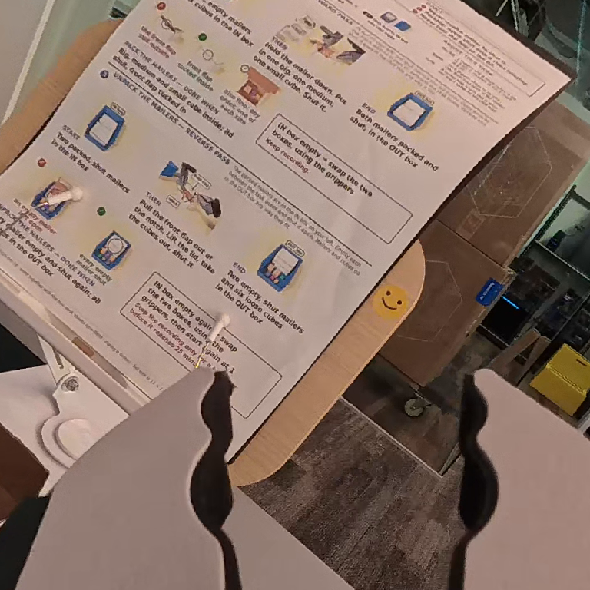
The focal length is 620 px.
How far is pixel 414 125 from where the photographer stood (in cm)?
47.6

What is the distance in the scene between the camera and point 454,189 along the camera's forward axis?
452mm

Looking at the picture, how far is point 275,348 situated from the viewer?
17.69 inches

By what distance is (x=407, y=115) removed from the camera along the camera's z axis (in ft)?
1.57

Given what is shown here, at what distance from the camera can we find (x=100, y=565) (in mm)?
78

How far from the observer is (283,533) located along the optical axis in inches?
24.71

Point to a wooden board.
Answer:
[396,334]
